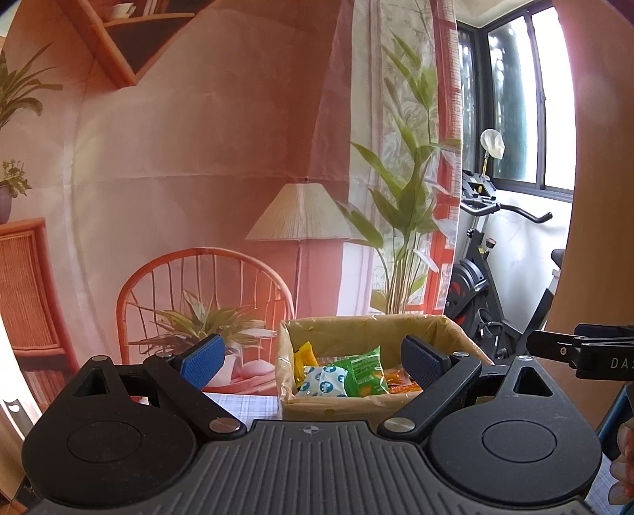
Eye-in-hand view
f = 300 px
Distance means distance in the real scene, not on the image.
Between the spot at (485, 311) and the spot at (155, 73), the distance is 132 centimetres.
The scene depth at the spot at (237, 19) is 42 centimetres.
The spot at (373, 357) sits 39 centimetres from the camera.
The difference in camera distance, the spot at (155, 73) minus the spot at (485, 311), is -66 centimetres.
